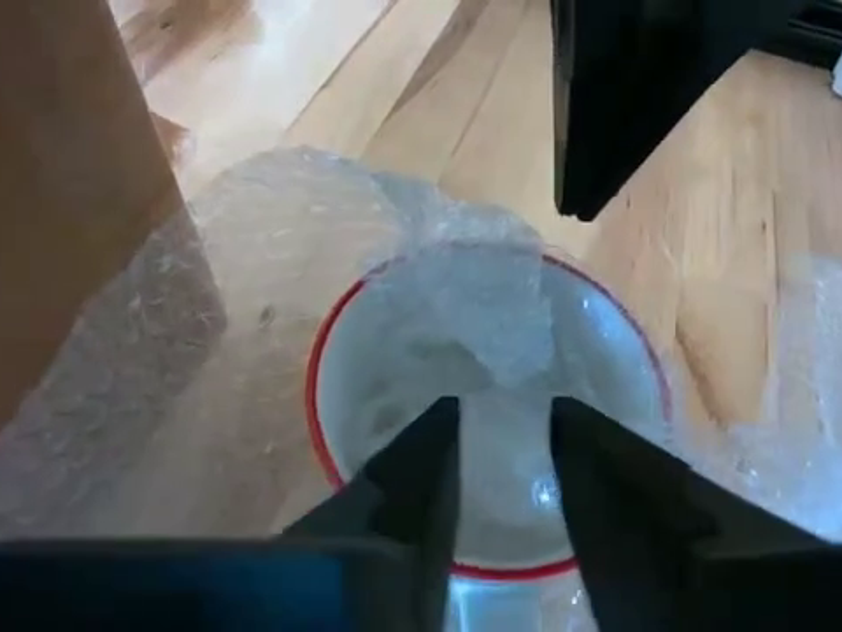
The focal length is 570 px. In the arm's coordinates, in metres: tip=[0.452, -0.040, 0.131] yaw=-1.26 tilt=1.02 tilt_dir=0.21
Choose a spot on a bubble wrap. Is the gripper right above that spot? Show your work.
Bubble wrap: at (153, 387)
Where the gripper would land: (430, 581)
Offset right in the picture ~ -0.115 m
Offset up in the picture ~ 0.067 m
Picture right, in the arm's axes = (cos(yaw), sin(yaw)) = (cos(-1.26), sin(-1.26)) = (0.306, -0.952)
Picture up, in the arm's axes = (-sin(yaw), cos(yaw)) = (0.952, 0.306)
Move = offset right * picture right + offset up * picture up = -0.115 * (0.306, -0.952) + 0.067 * (0.952, 0.306) = (0.029, 0.130) m
Goal = tip + move = (0.452, -0.040) + (0.029, 0.130) = (0.481, 0.090) m
Distance to move = sqrt(0.029**2 + 0.130**2) = 0.133 m
Lined up (within 0.02 m)? 0.133 >= 0.02, so no
